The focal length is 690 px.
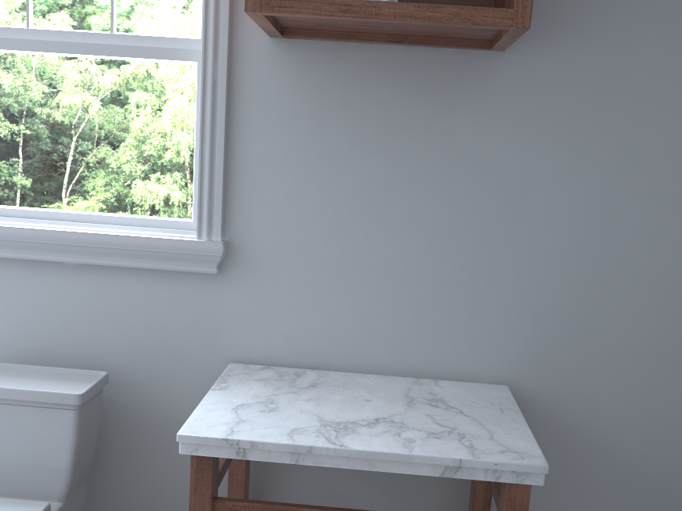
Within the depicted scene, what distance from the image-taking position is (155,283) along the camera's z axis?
207cm

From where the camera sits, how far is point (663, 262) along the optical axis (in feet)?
6.45

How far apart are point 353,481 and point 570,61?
4.52 ft

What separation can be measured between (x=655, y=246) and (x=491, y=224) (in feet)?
1.53

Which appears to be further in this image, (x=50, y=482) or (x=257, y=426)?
(x=50, y=482)

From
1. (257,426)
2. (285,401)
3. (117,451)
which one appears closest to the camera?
(257,426)

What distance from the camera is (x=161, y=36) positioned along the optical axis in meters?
2.04

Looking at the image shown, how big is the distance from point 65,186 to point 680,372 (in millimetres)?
13176

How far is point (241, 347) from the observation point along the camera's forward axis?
2.08m

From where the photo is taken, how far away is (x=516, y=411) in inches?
71.9

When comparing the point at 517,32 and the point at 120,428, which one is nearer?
the point at 517,32

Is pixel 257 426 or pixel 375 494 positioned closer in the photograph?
pixel 257 426

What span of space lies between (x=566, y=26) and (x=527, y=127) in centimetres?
28

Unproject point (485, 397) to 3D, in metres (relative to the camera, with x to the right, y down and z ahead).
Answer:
(0.40, 0.40, 1.91)

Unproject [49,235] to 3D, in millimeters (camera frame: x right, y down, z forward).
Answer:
(-843, -59, 2019)

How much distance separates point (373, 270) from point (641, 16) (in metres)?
1.00

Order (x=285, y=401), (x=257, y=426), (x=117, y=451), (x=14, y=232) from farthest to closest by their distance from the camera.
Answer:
(x=117, y=451)
(x=14, y=232)
(x=285, y=401)
(x=257, y=426)

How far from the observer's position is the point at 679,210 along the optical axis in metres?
1.94

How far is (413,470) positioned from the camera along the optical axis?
60.2 inches

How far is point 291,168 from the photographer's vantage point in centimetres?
200

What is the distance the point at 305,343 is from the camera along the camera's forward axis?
2.07m

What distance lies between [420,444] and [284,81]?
1.05 meters

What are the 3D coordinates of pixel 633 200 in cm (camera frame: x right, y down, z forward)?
(82, -15, 195)
